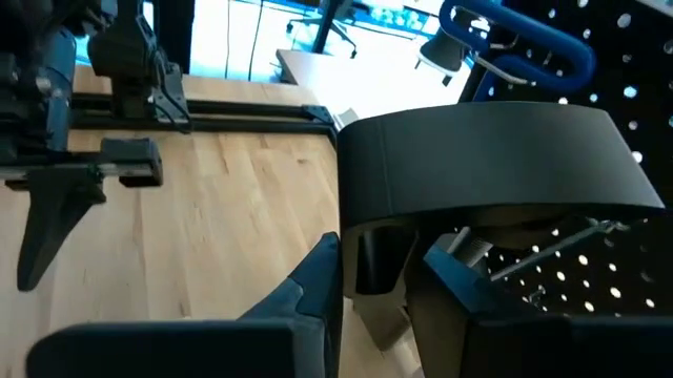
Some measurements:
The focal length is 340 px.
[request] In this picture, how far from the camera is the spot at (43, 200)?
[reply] Looks like 0.219m.
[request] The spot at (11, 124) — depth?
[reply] Roughly 0.210m from the viewpoint.
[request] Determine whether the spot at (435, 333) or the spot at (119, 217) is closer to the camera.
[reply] It looks like the spot at (435, 333) is nearer.
